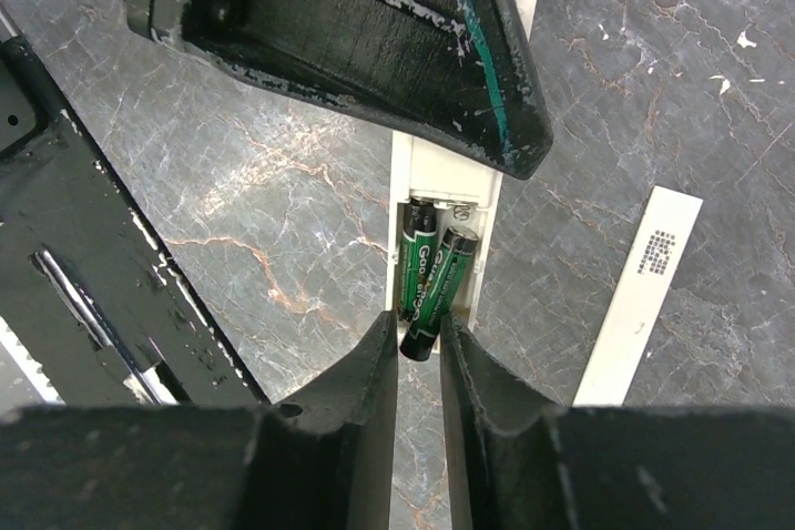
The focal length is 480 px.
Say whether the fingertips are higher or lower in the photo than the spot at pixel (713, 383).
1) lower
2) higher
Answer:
2) higher
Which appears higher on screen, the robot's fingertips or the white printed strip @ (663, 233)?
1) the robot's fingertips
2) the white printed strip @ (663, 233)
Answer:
2) the white printed strip @ (663, 233)
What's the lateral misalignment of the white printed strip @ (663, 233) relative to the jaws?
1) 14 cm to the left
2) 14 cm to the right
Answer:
2) 14 cm to the right
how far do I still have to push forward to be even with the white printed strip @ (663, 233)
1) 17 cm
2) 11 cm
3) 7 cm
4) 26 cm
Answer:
2) 11 cm
